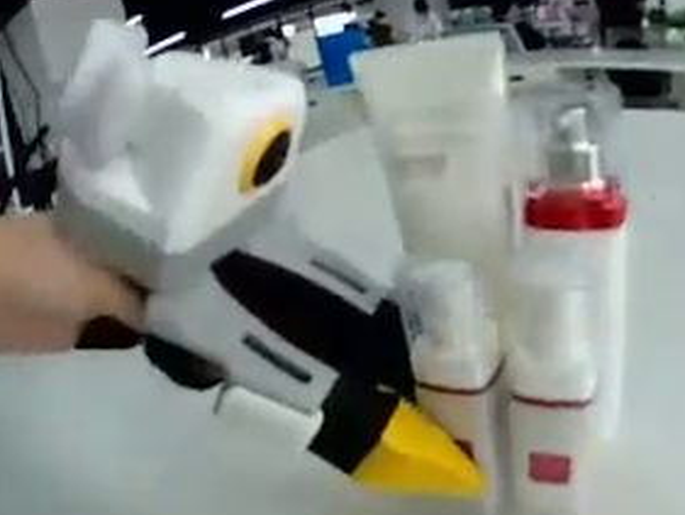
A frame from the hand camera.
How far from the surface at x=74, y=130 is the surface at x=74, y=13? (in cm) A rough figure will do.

508

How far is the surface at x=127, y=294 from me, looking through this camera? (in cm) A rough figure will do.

16

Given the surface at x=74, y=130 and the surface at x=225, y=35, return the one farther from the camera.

surface at x=225, y=35

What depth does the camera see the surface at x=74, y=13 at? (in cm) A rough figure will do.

393

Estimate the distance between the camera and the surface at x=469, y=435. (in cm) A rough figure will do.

16

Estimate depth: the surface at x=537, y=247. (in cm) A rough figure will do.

17

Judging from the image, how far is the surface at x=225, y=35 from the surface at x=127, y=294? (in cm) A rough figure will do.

597

